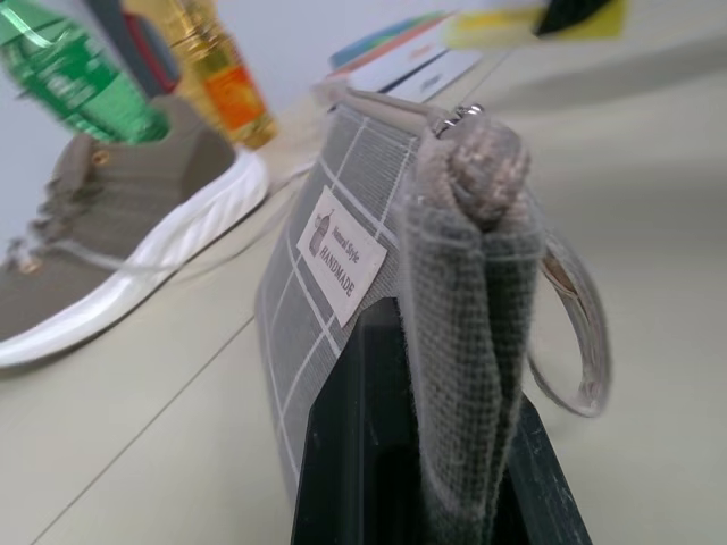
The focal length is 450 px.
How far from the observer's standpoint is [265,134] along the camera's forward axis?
576 millimetres

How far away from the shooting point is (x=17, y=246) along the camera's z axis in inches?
12.27

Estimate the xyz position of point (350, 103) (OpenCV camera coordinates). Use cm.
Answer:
(-0.5, -5.8, 15.2)

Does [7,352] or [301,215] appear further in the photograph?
[7,352]

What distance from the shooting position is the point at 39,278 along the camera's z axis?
0.966 ft

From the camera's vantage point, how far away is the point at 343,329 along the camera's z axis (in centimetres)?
12.3

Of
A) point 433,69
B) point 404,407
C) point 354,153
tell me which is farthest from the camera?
point 433,69

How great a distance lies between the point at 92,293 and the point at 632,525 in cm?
31.8

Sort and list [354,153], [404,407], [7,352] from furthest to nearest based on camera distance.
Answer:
[7,352] > [354,153] > [404,407]

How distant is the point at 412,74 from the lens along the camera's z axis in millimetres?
461

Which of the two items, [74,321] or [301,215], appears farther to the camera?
[74,321]

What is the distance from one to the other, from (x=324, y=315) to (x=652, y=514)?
9.7 centimetres

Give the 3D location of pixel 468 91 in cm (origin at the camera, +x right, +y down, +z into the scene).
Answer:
(10.2, -17.8, 43.6)

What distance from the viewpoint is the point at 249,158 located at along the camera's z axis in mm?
391

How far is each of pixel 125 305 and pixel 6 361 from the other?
77 mm

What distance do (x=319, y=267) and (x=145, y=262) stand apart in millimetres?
225

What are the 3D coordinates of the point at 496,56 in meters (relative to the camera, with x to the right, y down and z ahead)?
(0.149, -0.245, 0.500)

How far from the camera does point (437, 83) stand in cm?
46.5

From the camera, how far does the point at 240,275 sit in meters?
0.298

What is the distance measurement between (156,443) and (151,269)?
0.162m

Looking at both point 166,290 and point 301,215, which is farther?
point 166,290

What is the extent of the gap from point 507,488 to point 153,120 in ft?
1.206

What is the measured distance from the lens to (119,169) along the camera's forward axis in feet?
1.037
